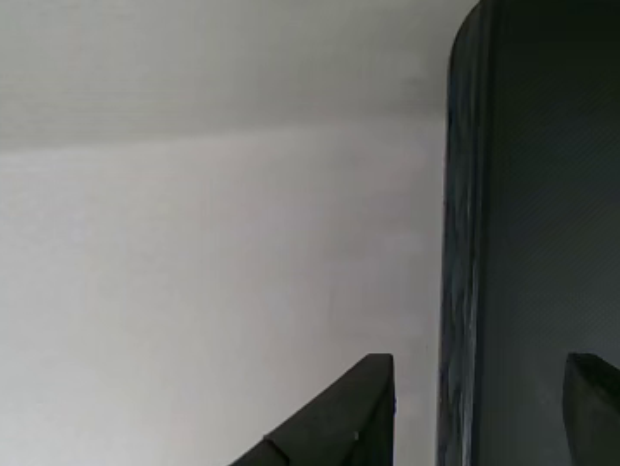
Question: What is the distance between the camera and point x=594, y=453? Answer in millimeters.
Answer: 83 millimeters.

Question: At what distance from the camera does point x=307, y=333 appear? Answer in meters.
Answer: 0.194 meters.

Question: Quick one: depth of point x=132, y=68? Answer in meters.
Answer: 0.185 meters.

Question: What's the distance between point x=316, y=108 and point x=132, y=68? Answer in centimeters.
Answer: 4.8 centimeters.

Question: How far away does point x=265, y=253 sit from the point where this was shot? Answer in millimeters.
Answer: 191 millimeters.

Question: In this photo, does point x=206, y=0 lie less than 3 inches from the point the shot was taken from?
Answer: Nope.

